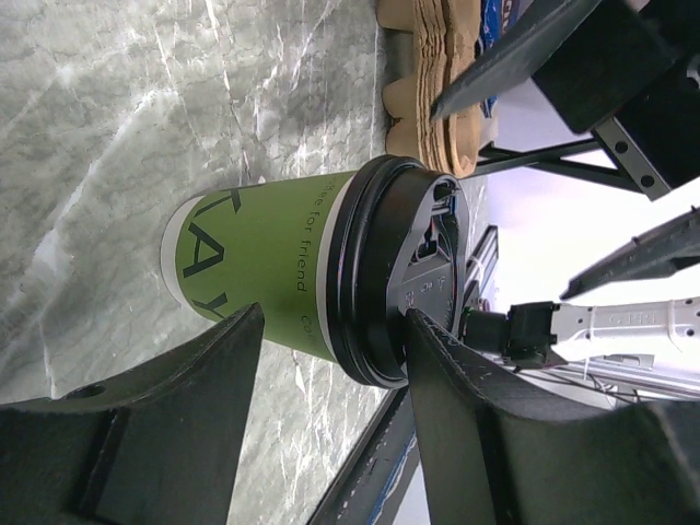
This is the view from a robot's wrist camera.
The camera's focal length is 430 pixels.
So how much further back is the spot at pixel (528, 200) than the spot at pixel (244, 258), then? about 649 millimeters
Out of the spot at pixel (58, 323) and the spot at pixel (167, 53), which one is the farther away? the spot at pixel (167, 53)
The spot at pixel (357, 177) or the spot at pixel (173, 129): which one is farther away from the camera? the spot at pixel (173, 129)
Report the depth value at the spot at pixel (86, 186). about 165 millimeters
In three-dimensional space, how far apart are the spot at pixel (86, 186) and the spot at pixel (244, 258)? about 69 millimeters
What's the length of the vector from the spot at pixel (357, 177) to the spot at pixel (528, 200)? about 754 millimeters
